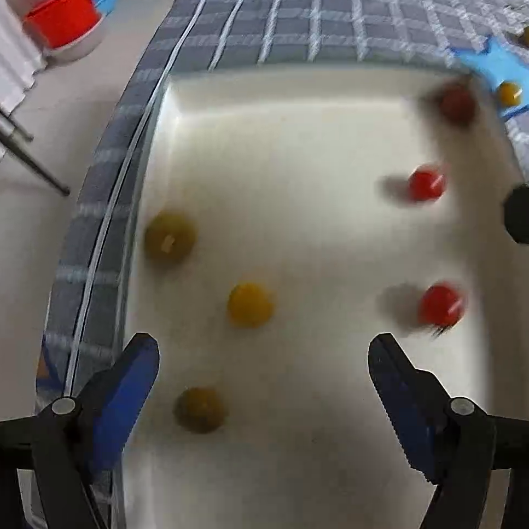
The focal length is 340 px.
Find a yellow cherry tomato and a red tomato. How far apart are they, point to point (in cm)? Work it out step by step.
Yellow cherry tomato: at (251, 304), depth ≈ 15.0 cm
Red tomato: at (428, 181), depth ≈ 16.2 cm
Offset across the image ≈ 11.1 cm
Depth offset = 16.2 - 15.0 = 1.2 cm
Straight-line distance = √(offset across the image² + depth offset²) = √(11.1² + 1.2²) = 11.2 cm
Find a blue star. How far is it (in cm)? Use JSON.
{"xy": [498, 63], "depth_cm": 21.9}
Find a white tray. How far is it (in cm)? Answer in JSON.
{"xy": [282, 161], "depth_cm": 19.6}
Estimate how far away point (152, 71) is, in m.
0.25
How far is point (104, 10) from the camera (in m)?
1.25
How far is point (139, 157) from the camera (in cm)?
21.3
